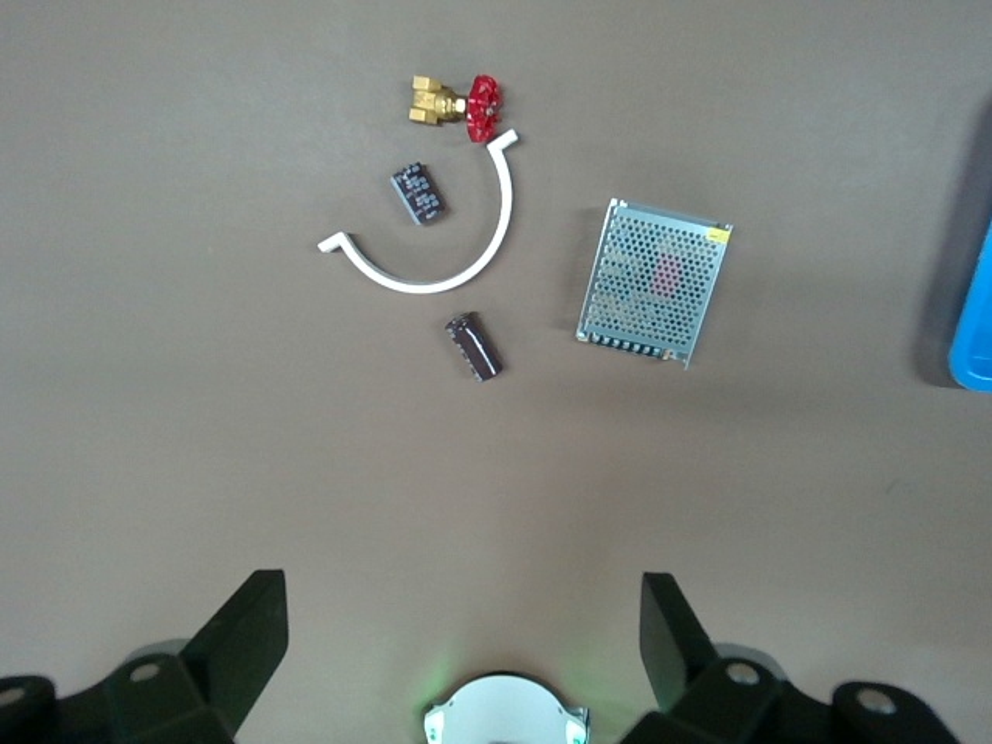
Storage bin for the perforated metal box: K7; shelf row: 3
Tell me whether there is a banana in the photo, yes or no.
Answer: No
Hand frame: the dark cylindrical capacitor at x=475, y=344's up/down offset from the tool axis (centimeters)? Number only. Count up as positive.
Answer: 5.9
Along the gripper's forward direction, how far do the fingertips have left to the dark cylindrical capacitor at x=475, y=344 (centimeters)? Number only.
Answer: 39.6
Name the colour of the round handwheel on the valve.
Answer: Red
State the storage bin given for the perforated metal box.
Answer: K7
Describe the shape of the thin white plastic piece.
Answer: A curved arc with bent ends
